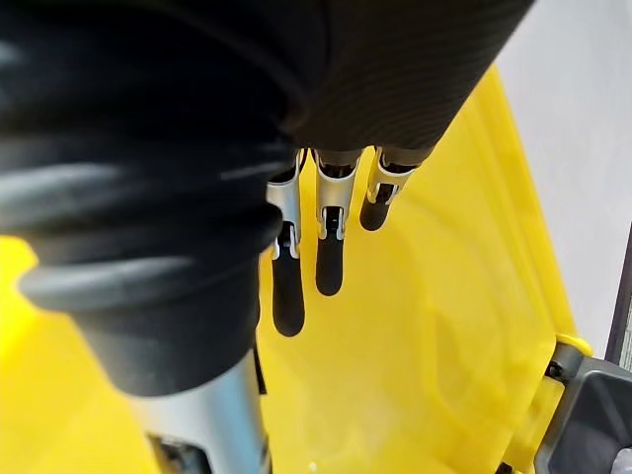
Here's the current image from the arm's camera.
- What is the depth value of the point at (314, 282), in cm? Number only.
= 18.0
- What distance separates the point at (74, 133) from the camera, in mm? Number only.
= 41
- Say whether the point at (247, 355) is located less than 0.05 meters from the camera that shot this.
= no
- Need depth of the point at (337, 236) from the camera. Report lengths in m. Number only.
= 0.154
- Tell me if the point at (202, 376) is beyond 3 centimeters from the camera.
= yes
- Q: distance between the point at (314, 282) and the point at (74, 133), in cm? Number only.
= 14.9
